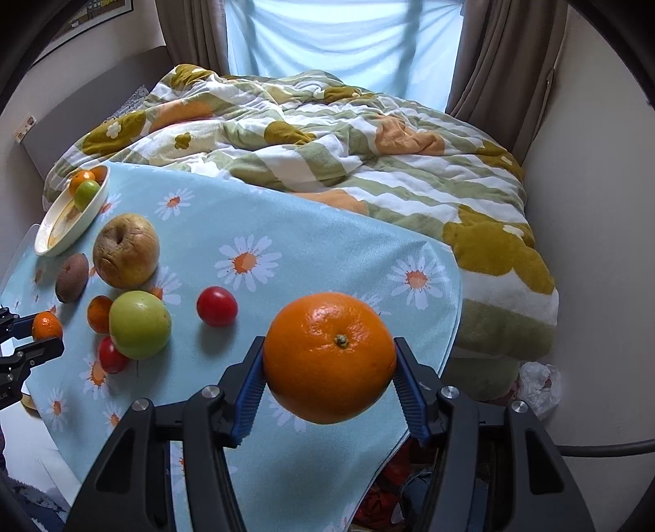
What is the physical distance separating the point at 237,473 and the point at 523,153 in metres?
1.341

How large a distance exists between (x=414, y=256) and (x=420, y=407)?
17.4 centimetres

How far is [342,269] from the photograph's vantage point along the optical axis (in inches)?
8.45

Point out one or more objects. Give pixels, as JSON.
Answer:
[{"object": "rumpled striped quilt", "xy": [327, 135]}]

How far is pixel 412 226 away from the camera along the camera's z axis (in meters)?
0.411

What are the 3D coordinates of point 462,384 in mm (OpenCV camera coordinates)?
(257, 200, 401)

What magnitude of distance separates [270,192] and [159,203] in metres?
0.151

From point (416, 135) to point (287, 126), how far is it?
0.377 m

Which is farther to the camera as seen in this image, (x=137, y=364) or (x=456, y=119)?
(x=456, y=119)

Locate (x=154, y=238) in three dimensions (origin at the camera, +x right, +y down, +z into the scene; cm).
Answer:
(-15.9, -3.8, 18.9)

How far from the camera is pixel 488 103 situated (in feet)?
2.428

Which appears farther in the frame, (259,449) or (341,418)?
(259,449)

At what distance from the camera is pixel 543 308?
27.4 cm

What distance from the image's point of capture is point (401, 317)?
0.194m

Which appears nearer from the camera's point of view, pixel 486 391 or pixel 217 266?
pixel 217 266

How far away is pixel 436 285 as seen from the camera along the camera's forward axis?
202 mm

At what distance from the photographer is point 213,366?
16.9cm

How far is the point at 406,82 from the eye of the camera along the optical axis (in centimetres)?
95.5
